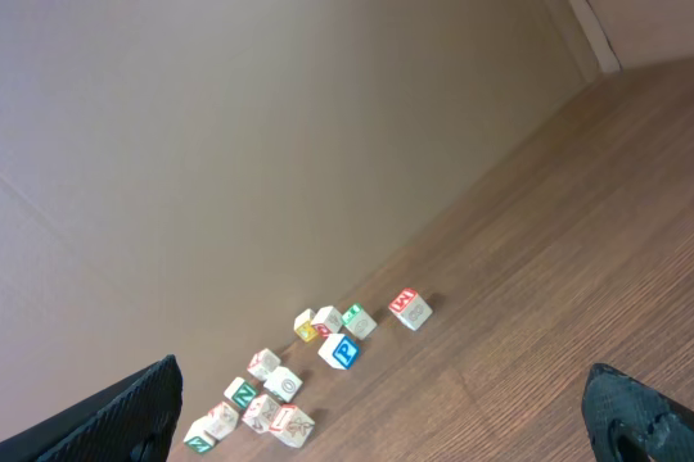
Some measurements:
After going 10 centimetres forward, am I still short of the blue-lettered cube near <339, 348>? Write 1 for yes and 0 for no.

1

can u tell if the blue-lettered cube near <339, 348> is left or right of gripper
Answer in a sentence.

In this image, the blue-lettered cube near <339, 348> sits on the gripper's left.

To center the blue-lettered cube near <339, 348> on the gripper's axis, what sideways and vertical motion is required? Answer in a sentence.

To center the blue-lettered cube near <339, 348> on the tool axis, the gripper moves 5.3 centimetres to the left and 25.9 centimetres down.

